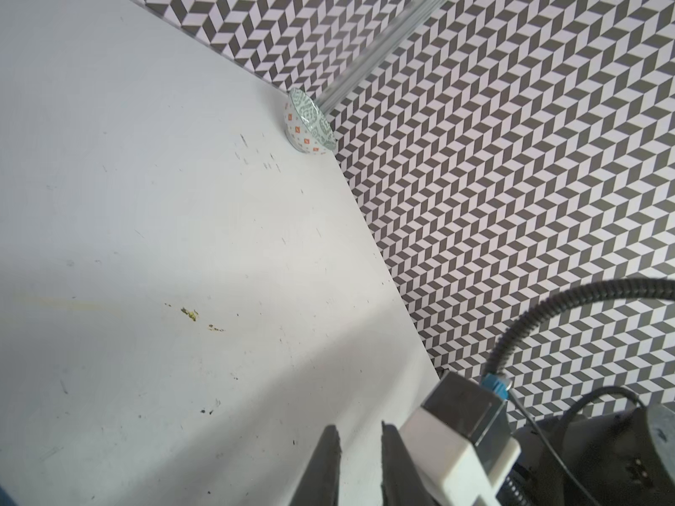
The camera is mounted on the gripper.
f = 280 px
Prompt: Please tell me the depth of point 480,314 as seen from the camera.
A: 0.650 m B: 1.284 m C: 0.463 m D: 0.914 m
Response: A

Prompt: Please tell me the depth of point 139,214 as seen from the camera.
A: 0.547 m B: 0.258 m
Response: B

Prompt: Please tell me the depth of point 324,459 as seen from the camera.
A: 0.141 m B: 0.071 m
Response: B

Prompt: Please tell me the depth of point 79,65 as seen from the camera.
A: 1.026 m B: 1.972 m C: 0.534 m D: 0.278 m
Response: D

